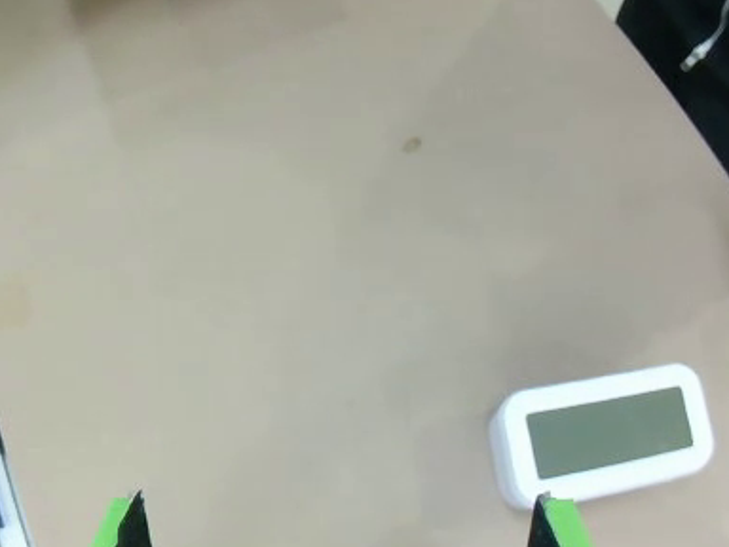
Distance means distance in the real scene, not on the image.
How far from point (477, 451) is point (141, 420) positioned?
8.77 inches

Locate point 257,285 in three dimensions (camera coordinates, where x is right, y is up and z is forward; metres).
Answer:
(-0.074, -0.008, 0.472)

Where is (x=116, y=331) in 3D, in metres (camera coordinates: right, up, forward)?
(-0.172, -0.039, 0.455)

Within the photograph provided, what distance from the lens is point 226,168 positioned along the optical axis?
0.508 meters

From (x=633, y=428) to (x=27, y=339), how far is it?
41.4cm

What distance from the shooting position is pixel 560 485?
0.380 m

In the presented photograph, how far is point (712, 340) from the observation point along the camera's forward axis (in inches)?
18.44

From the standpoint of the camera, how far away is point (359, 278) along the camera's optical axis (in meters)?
0.476

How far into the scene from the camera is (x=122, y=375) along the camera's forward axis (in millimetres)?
444

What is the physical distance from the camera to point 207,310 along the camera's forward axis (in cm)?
46.3

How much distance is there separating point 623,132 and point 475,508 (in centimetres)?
32.4

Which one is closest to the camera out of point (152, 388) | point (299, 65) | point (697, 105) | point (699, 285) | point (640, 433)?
point (640, 433)

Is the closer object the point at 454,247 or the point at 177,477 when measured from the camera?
the point at 177,477

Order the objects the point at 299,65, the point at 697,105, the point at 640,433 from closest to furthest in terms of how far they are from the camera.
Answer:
the point at 640,433, the point at 299,65, the point at 697,105

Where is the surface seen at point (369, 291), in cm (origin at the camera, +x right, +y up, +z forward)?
(0.3, -1.2, 47.3)

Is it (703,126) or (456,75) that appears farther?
(703,126)

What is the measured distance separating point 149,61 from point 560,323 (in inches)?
15.49

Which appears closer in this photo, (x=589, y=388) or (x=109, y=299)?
(x=589, y=388)

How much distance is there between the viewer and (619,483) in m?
0.382

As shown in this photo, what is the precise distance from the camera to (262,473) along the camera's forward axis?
42.2cm

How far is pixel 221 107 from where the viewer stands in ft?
1.738

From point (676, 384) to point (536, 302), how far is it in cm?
11.5

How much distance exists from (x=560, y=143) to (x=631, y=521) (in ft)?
0.948
